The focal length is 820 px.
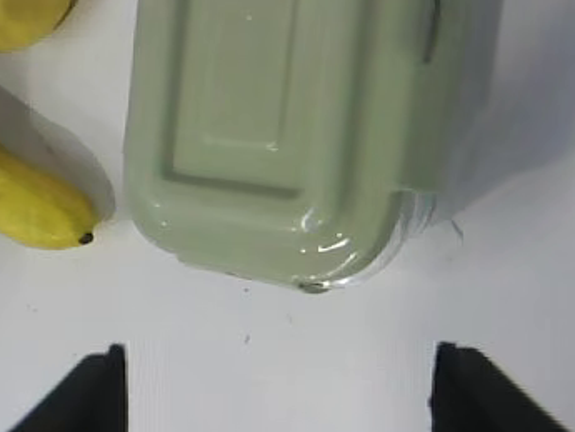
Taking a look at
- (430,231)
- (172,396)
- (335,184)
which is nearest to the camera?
(335,184)

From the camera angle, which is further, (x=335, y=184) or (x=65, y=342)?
(x=65, y=342)

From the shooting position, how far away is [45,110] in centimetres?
38.1

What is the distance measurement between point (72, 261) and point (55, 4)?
112mm

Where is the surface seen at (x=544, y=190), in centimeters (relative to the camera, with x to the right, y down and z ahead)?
(7.7, -0.7, 24.6)

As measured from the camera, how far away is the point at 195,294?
32.6 centimetres

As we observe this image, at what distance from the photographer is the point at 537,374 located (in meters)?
0.246

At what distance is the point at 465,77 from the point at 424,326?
0.081 m

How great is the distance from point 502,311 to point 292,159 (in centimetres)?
8.4

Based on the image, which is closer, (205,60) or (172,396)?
(205,60)

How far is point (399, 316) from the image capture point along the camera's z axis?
0.896ft

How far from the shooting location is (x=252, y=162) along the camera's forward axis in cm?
23.1

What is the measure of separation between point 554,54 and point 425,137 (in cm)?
6.1

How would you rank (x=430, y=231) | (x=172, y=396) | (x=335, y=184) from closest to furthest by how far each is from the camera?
1. (x=335, y=184)
2. (x=430, y=231)
3. (x=172, y=396)

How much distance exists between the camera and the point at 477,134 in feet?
0.848

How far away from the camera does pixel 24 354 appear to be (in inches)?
15.29

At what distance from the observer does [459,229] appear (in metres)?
0.261

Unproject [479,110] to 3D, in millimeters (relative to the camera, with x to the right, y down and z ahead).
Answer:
(60, -33, 258)

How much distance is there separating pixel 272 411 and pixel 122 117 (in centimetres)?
14.1

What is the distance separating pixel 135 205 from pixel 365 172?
0.082 m

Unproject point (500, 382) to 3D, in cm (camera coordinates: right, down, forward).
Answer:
(2.7, 2.1, 10.4)

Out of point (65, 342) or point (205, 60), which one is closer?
point (205, 60)

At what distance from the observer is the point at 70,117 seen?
371mm
